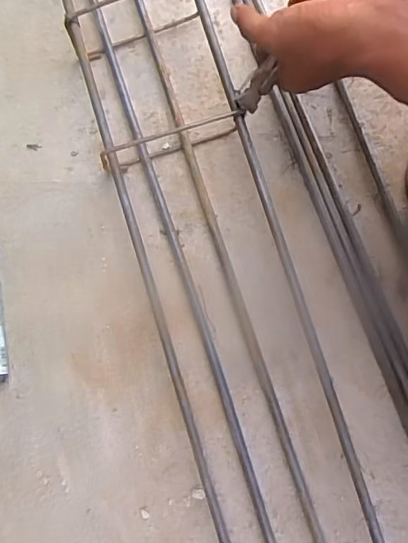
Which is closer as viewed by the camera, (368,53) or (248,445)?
(368,53)

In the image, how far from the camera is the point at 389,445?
1.445 ft

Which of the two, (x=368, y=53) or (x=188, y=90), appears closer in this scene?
(x=368, y=53)

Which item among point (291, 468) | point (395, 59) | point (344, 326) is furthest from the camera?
point (344, 326)

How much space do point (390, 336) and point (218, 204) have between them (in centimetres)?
22.0

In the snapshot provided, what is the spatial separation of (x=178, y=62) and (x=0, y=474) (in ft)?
1.536

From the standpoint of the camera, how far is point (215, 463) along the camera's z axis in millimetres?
429

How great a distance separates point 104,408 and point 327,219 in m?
0.297

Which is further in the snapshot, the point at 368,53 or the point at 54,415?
the point at 54,415

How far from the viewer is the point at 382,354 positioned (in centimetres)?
46.5

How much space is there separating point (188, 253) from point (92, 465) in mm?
226

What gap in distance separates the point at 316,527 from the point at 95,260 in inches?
12.99

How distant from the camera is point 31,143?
0.499 m

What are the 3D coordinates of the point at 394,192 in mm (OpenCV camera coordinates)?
(202, -84, 502)

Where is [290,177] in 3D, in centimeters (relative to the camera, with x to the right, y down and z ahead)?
(9.2, -9.9, 50.0)

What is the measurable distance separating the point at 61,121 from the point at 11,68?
0.087 m

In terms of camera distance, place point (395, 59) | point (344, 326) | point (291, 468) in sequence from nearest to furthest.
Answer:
1. point (395, 59)
2. point (291, 468)
3. point (344, 326)

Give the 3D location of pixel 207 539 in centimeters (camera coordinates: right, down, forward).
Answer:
(0.3, 24.6, 41.7)

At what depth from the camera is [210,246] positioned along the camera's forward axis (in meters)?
0.480

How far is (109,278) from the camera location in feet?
1.541

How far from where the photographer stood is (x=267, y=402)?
44.5cm

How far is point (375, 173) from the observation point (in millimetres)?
506

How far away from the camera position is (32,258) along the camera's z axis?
471 millimetres
